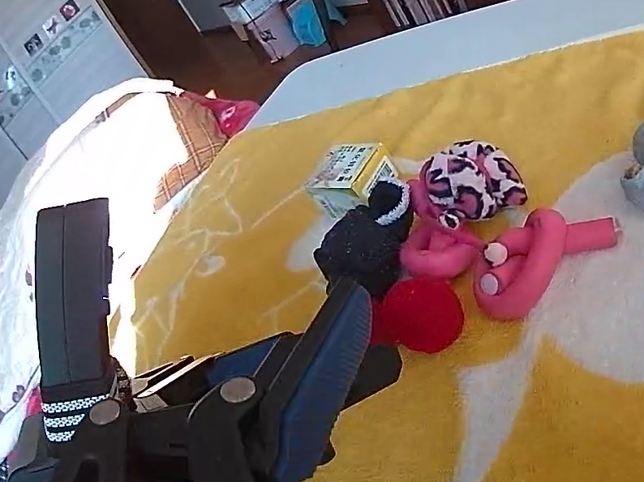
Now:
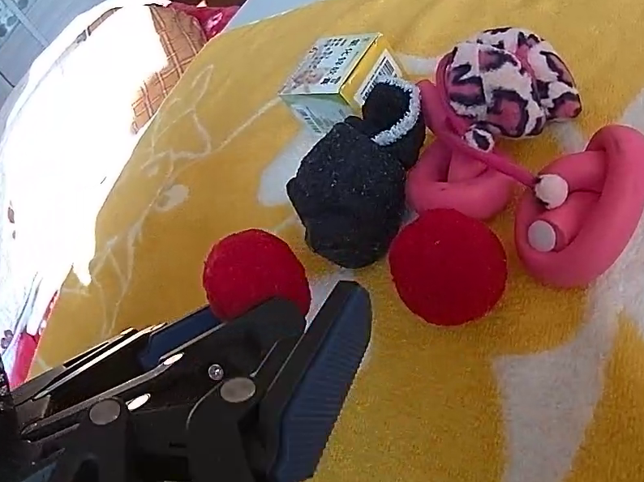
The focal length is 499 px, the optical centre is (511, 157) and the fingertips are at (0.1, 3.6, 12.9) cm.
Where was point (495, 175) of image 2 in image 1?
[461, 245]
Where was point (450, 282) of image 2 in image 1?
[427, 319]
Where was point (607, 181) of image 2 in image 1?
[532, 246]
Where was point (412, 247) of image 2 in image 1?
[401, 296]
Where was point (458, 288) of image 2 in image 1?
[433, 323]
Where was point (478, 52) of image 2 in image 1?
[447, 160]
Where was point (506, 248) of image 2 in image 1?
[464, 294]
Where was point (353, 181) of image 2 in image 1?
[362, 250]
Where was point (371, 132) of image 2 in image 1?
[374, 216]
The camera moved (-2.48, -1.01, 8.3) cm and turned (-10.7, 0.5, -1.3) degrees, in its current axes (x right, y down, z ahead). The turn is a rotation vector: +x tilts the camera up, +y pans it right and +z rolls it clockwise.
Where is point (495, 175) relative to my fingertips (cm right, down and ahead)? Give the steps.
Match in image 1: (461, 245)
Lens distortion: small
Corrected for the turn = (461, 245) rotated by (10.7, -0.5, 1.3) degrees = (456, 150)
Parallax in x = 456 - 495 = -39 px
Pixels from centre = 456 - 511 = -55 px
Depth = (focal length * move right - pixels from centre * move ahead) / parallax = (499 * (-2.48) - (-55) * 8.3) / (-39) = (-1237.52 - (-456.5)) / (-39) = -781.02 / (-39) = 20.0 cm
Right of the camera = (x - centre x) * depth / focal length = (495 - 511) * 20.0 / 499 = -0.6 cm
Down from the camera = (y - centre y) * depth / focal length = (175 - 157) * 20.0 / 499 = 0.7 cm
Offset = (right, down, depth) - fingertips = (-0.6, 0.7, 20.0) - (0.1, 3.6, 12.9) = (-0.7, -2.9, 7.1) cm
Would closing now pinch that exact spot? no
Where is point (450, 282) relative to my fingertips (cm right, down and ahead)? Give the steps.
Match in image 1: (427, 319)
Lens distortion: too large to triangulate
Estimated depth ≈ 16.0 cm
Right of the camera = (x - centre x) * depth / focal length = (450 - 511) * 16.0 / 499 = -2.0 cm
Down from the camera = (y - centre y) * depth / focal length = (282 - 157) * 16.0 / 499 = 4.0 cm
Offset = (right, down, depth) - fingertips = (-2.0, 4.0, 16.0) - (0.1, 3.6, 12.9) = (-2.1, 0.4, 3.1) cm
Would closing now pinch that exact spot? no
